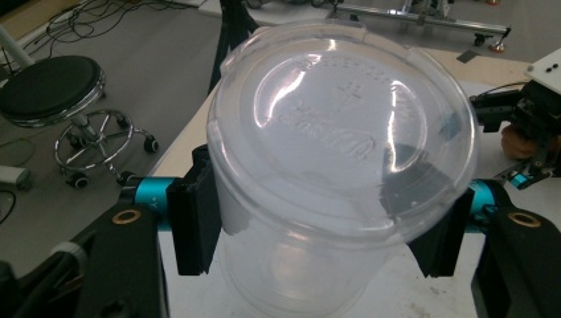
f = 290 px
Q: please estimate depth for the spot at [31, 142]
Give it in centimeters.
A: 136.7 centimeters
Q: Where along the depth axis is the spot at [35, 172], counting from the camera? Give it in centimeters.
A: 125.8 centimeters
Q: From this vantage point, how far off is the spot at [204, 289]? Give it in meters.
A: 0.334 meters
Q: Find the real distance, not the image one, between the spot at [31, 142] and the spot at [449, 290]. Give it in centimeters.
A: 175.3 centimeters
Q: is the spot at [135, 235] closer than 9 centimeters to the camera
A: yes
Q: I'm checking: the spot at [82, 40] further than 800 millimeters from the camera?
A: yes
